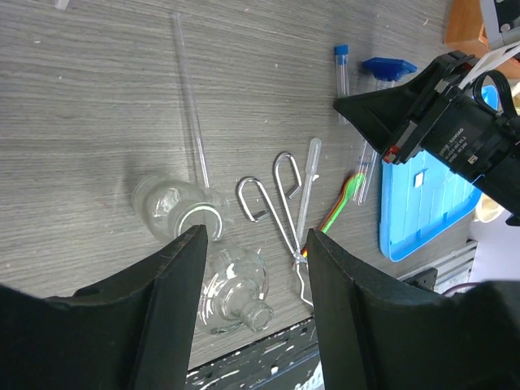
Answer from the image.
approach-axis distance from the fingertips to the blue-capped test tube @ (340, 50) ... 25.5 cm.
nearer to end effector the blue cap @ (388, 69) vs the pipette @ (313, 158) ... The pipette.
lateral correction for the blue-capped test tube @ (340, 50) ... 8.7 cm right.
